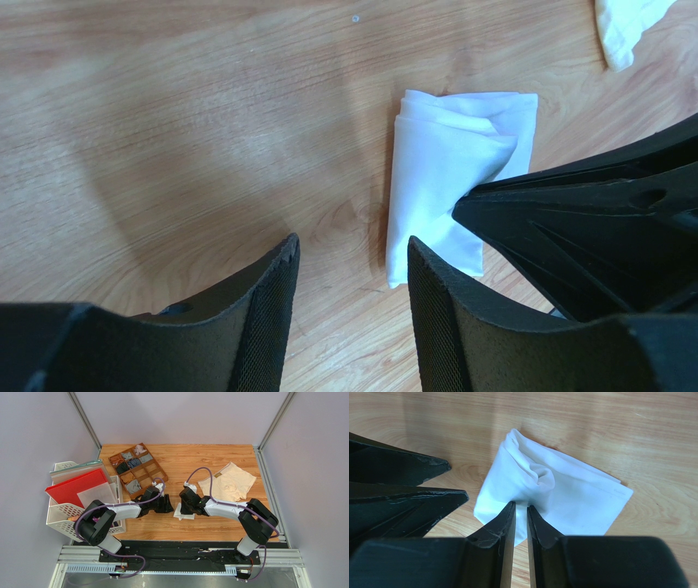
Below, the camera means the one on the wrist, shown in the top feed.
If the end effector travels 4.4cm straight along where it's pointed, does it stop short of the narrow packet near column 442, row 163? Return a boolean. false
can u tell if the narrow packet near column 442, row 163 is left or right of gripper right
